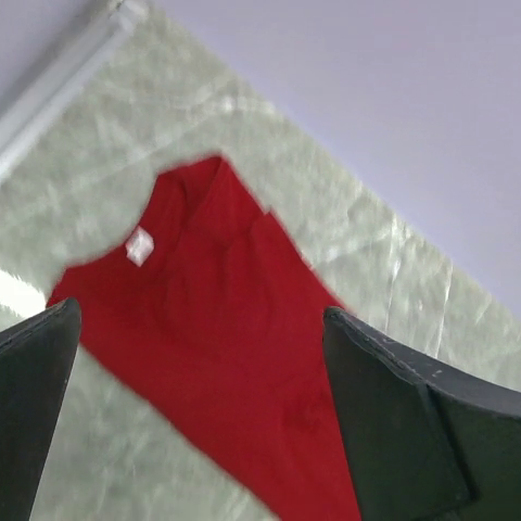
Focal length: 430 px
Ignoring sideways offset, the red cloth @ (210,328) is ahead of the fingertips along the gripper's axis by 146 millimetres.
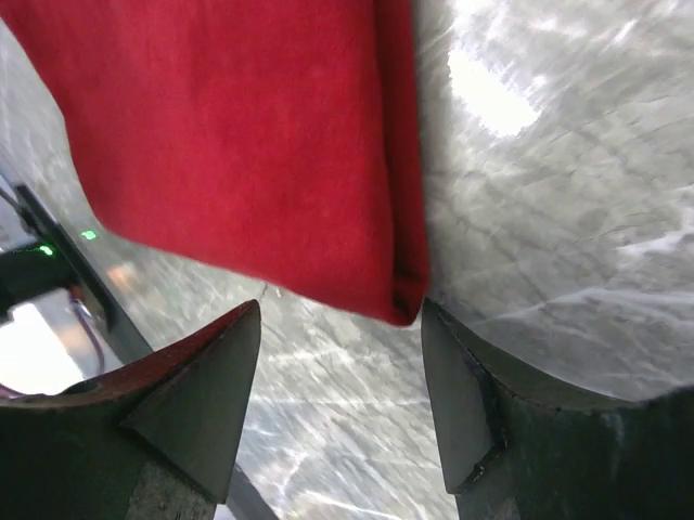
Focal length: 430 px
Ignoring sideways offset, the red cloth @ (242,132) is ahead of the fingertips along the gripper's axis by 49 millimetres.
